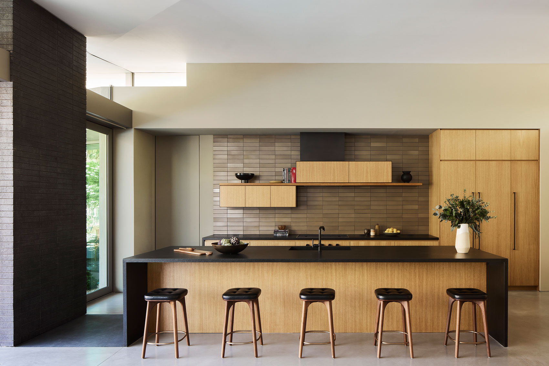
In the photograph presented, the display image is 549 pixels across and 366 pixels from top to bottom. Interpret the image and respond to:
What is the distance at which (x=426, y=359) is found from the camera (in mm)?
3191

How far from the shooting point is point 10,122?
11.3 feet

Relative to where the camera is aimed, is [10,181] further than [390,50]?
No

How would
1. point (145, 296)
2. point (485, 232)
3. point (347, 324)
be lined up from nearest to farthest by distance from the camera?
point (145, 296) → point (347, 324) → point (485, 232)

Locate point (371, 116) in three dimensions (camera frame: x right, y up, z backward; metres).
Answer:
(1.48, 1.02, -5.61)

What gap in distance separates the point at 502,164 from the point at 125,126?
5772 mm

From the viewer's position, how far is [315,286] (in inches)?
151

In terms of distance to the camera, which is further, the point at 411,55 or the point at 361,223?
the point at 361,223

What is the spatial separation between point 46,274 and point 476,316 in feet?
14.8

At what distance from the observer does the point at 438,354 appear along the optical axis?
3.31 meters

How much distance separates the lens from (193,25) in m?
4.36

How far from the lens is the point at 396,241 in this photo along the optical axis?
18.4 feet

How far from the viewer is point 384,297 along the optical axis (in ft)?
10.6

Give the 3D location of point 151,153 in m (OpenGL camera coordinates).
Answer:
(-2.09, 0.50, -6.22)

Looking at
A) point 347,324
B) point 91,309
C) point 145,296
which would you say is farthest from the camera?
point 91,309

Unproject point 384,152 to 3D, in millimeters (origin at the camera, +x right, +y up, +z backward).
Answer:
(1848, 509, -6176)

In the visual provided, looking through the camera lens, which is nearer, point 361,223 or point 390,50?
point 390,50

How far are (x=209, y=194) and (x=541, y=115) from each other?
5.40 m

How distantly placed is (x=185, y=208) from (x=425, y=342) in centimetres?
420

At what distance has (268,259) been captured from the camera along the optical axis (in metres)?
3.46

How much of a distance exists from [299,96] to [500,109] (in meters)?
3.06

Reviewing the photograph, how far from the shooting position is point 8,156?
11.2 ft

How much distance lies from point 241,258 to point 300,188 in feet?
9.68
